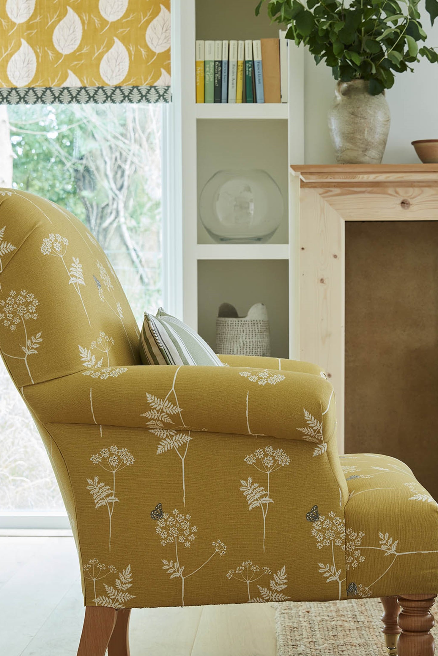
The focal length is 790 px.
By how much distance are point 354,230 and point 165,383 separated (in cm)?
179

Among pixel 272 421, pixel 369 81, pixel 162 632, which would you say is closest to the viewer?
pixel 272 421

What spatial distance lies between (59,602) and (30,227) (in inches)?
48.6

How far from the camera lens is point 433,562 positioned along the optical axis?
1475mm

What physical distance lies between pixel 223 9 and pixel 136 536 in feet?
7.62

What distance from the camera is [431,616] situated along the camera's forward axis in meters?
1.52

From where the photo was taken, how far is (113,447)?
4.91ft

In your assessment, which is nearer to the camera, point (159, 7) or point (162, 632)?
point (162, 632)

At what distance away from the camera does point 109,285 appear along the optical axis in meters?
1.84

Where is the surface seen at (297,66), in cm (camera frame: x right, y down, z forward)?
(29, -96, 292)

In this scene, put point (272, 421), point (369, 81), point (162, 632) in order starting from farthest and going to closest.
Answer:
point (369, 81), point (162, 632), point (272, 421)

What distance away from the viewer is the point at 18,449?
125 inches

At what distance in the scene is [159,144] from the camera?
3100 mm

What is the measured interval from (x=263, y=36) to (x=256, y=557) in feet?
7.42

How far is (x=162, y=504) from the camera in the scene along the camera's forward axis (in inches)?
58.7

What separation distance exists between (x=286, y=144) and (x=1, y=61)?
112cm

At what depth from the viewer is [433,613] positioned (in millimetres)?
2164

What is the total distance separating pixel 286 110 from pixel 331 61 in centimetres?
35

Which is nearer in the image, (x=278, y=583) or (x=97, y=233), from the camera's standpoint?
(x=278, y=583)

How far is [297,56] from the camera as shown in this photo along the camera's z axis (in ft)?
9.55

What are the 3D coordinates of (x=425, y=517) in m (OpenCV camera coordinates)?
(0.39, 0.36, 1.48)

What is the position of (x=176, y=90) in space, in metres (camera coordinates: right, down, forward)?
(-0.16, -0.90, 2.99)

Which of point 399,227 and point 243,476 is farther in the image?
point 399,227
